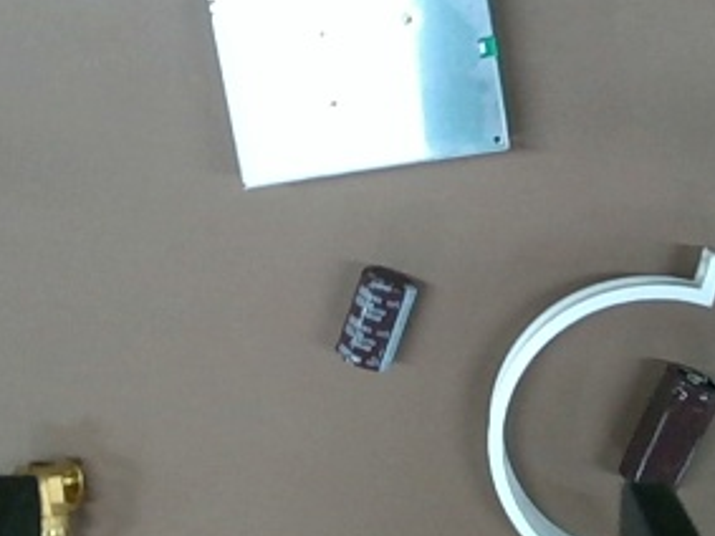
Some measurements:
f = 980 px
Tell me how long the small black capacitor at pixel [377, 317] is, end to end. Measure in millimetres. ~52 millimetres
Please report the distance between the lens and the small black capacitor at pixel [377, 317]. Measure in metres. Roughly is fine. ~0.49 metres
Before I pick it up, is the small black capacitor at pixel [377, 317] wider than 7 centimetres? nope
